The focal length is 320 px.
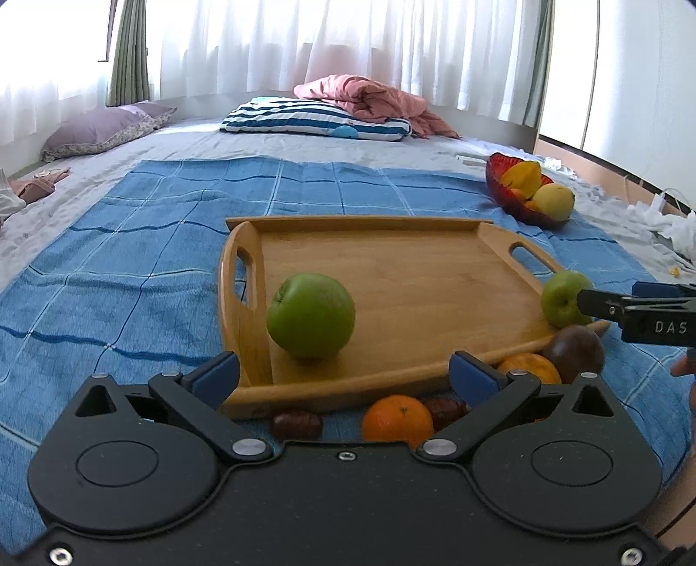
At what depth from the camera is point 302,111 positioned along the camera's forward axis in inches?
42.29

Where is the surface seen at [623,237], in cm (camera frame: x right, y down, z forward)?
(67.2, -9.0, 57.1)

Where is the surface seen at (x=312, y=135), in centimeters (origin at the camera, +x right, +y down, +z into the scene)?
(-12.3, -49.8, 108.4)

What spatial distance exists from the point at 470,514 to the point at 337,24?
5.949 feet

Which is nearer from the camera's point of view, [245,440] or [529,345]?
[245,440]

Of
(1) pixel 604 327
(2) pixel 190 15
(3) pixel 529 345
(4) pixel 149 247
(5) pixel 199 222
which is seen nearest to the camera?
(3) pixel 529 345

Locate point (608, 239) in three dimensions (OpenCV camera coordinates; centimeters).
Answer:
(56.3, -7.6, 52.9)

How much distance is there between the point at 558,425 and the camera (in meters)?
0.06

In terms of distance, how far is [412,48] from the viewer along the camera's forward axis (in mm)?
1378

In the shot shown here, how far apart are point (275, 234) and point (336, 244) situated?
0.242 ft

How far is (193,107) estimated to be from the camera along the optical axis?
1.41 m

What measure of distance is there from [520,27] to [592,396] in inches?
85.56

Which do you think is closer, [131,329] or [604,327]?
[131,329]

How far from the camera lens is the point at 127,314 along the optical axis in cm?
24.4

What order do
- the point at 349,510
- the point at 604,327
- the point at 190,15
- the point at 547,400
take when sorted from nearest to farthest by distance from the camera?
the point at 349,510 → the point at 547,400 → the point at 604,327 → the point at 190,15

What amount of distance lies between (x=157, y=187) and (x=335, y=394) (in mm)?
485

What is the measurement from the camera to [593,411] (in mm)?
68

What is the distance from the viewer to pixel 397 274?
0.33 meters

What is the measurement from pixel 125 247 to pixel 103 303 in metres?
0.11

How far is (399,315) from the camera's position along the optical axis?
0.28m

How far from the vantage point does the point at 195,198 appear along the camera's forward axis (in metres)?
0.44

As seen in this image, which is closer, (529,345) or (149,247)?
(529,345)

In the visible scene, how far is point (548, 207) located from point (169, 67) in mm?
1782
